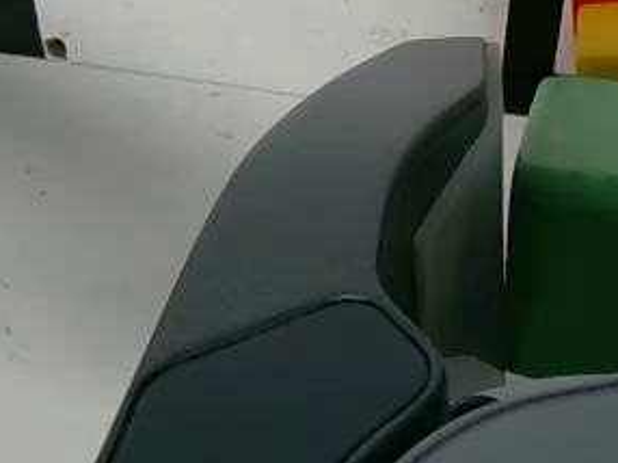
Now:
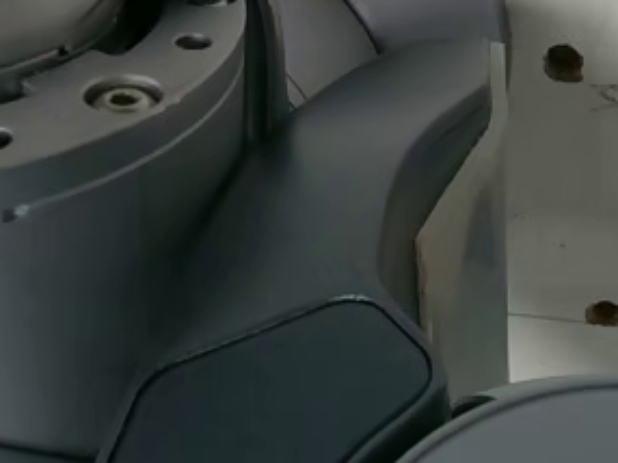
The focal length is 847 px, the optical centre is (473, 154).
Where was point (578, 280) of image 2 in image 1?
out of view
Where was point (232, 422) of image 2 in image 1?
on the gripper
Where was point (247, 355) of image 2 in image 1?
on the gripper
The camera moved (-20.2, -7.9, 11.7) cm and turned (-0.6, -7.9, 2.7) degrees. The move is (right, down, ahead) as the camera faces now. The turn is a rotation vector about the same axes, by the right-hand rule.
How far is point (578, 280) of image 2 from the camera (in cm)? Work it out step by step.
Same point in image 1: out of view, so can't triangulate
Estimated depth ≈ 20.7 cm
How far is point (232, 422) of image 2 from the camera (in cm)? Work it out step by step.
Same point in image 1: it moves with the camera, so can't triangulate
Estimated depth ≈ 6.6 cm
